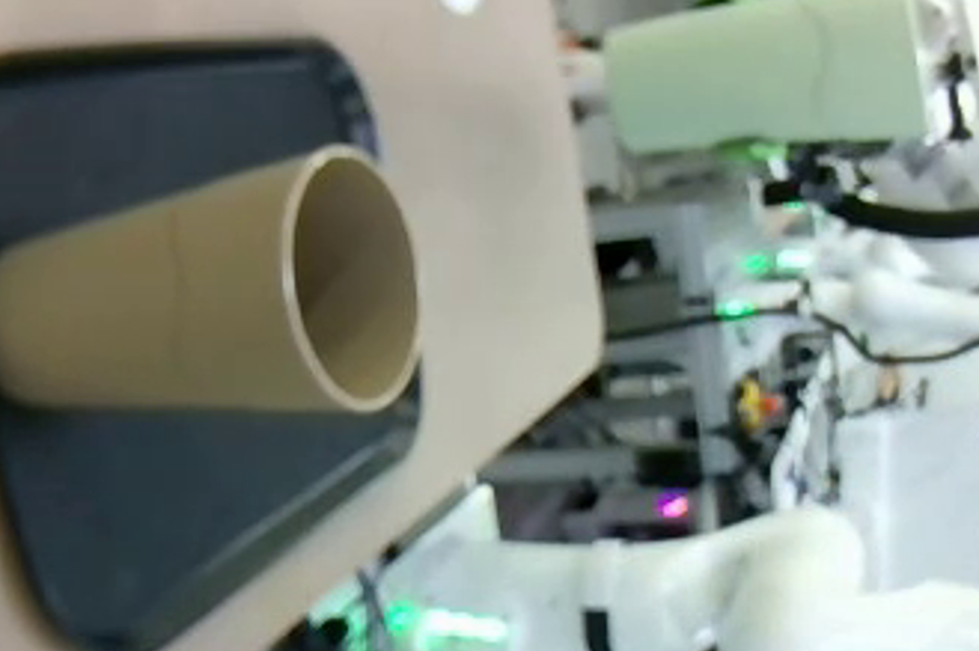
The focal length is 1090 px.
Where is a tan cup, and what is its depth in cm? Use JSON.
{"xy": [254, 289], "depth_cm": 31.5}
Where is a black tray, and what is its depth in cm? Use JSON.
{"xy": [147, 512], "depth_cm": 48.0}
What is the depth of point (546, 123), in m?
0.933
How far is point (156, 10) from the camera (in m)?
0.486
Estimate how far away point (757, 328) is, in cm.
230.0
